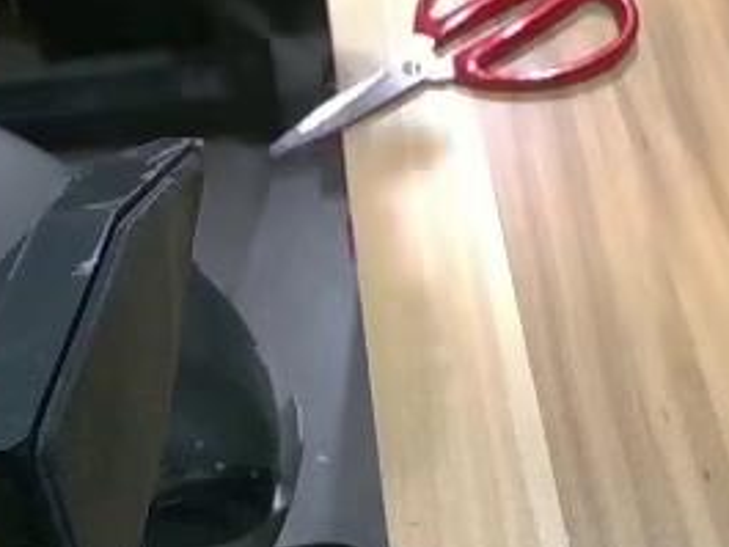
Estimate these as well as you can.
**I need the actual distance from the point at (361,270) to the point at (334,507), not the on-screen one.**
61.3 centimeters.

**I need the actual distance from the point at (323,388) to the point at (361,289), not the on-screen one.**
64.9 centimeters.

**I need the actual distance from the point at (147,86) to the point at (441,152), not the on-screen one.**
74.2 centimeters.

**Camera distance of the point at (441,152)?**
41.3 centimeters.

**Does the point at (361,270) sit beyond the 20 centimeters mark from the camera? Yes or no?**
Yes.

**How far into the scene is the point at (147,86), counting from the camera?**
109.7 centimeters.

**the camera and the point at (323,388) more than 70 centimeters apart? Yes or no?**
Yes.

